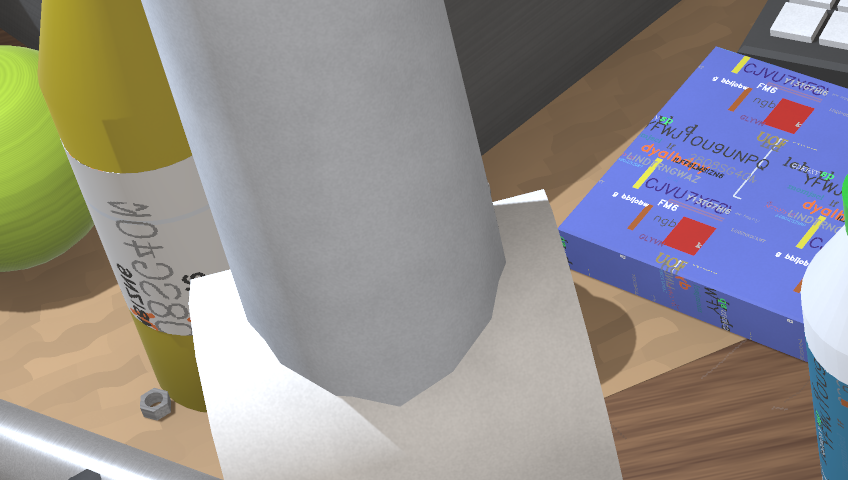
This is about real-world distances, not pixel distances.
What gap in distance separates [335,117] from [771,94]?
354mm

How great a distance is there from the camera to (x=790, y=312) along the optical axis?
794mm

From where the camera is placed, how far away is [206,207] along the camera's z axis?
774 mm

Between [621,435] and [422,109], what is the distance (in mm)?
267

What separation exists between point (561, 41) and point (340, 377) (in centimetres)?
33.9

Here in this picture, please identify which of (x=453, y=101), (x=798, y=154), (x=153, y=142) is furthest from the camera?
(x=798, y=154)

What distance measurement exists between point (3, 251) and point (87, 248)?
46 millimetres

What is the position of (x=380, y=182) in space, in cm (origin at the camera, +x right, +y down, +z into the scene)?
(-1.0, -1.3, 55.9)

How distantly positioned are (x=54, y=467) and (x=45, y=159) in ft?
0.387

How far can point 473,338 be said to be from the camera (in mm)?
597

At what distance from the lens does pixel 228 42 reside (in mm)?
533

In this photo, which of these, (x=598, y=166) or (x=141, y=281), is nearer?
(x=141, y=281)

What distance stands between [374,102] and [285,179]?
0.028m

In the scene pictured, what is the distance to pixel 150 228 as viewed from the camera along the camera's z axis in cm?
77.6

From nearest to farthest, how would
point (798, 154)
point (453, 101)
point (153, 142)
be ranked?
point (453, 101) < point (153, 142) < point (798, 154)

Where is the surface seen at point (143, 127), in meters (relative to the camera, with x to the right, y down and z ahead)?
(-0.085, -0.034, 0.746)

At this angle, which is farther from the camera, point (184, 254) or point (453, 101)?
point (184, 254)

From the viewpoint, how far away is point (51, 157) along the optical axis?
861 mm

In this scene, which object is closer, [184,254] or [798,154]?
[184,254]

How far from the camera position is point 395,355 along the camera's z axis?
0.587 metres

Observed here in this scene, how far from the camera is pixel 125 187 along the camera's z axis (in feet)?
2.506

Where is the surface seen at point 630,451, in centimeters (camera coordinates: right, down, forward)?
(6.7, 6.8, 79.3)

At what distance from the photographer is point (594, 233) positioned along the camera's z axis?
0.836 meters
